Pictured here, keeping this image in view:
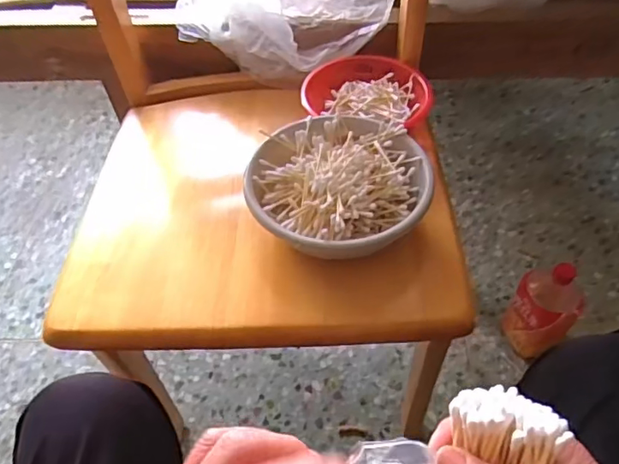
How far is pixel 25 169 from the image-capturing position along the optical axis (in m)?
1.305

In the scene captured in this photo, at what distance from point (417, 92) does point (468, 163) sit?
58.6 cm

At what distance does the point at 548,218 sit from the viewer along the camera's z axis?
111.8 centimetres

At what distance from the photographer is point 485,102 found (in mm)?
1396

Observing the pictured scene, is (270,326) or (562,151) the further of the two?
(562,151)

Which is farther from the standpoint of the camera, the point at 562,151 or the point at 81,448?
the point at 562,151

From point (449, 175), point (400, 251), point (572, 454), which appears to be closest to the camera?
point (572, 454)

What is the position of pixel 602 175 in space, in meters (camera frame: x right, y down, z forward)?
(0.651, -0.125, 1.190)

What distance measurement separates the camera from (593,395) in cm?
38.6

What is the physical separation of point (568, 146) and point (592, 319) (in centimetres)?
44.9

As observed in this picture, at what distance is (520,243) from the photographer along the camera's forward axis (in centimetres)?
108.6

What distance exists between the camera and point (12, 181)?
1.275 m

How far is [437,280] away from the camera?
55.5cm

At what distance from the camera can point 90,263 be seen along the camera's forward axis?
577 mm

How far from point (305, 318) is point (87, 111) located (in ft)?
3.703

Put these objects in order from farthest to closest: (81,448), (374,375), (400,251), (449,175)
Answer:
1. (449,175)
2. (374,375)
3. (400,251)
4. (81,448)

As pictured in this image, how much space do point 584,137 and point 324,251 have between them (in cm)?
101.0

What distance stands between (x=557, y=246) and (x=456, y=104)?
0.480m

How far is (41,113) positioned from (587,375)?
4.761 ft

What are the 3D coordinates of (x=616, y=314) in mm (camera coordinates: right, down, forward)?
(561, 151, 977)

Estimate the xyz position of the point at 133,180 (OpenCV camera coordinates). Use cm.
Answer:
(-20.4, -6.0, 63.8)

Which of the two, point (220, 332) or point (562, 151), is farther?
point (562, 151)

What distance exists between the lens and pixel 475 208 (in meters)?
1.154
